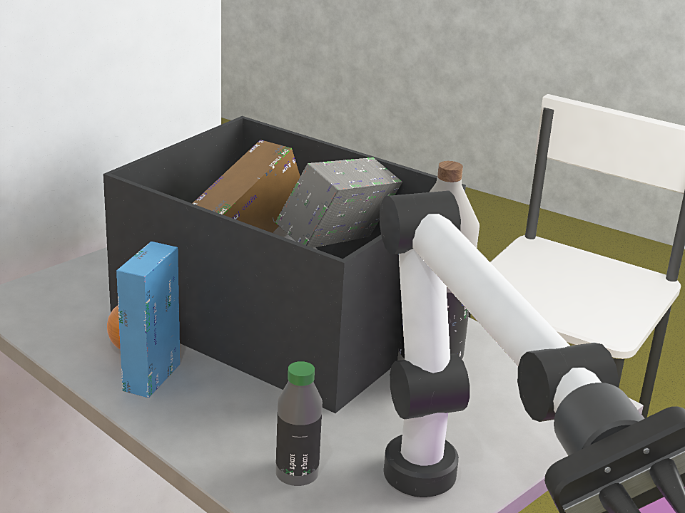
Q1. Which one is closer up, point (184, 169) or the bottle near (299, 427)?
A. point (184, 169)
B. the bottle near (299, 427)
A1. B

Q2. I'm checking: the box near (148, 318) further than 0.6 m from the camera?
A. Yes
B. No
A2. A

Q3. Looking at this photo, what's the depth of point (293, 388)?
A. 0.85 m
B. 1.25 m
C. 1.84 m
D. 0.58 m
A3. B

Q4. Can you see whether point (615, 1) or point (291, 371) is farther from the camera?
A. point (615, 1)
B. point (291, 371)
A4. A

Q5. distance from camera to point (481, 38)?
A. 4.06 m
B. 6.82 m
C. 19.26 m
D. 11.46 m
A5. A

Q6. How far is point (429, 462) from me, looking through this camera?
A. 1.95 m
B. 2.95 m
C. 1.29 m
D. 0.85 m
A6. C

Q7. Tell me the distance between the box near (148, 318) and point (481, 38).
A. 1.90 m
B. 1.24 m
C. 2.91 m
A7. C

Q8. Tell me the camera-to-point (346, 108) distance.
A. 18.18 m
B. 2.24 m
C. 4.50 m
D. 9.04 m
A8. C

